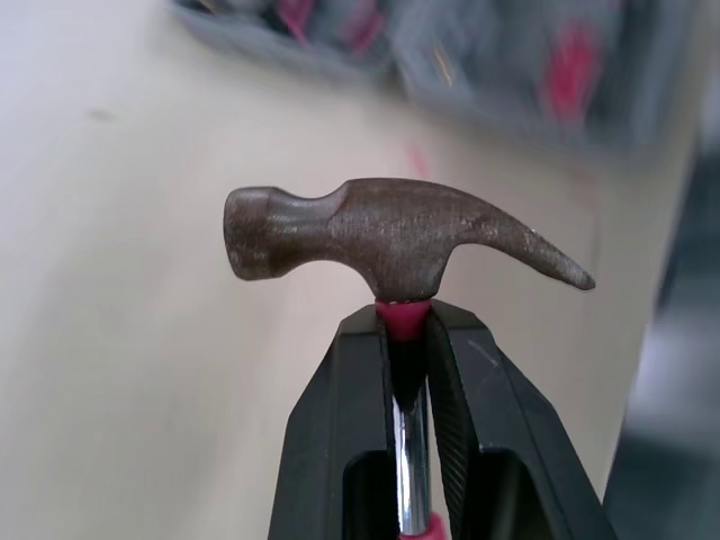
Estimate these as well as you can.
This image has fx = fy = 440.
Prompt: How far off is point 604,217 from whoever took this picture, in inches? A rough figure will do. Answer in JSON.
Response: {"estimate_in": 8}

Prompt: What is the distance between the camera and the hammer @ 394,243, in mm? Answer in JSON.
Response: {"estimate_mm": 89}

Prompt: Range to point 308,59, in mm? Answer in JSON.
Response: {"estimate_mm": 211}

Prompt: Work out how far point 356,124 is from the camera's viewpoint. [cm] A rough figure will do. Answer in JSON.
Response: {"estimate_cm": 21}

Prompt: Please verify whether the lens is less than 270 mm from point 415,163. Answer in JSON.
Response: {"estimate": true}

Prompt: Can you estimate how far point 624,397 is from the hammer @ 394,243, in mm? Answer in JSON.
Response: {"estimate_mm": 155}

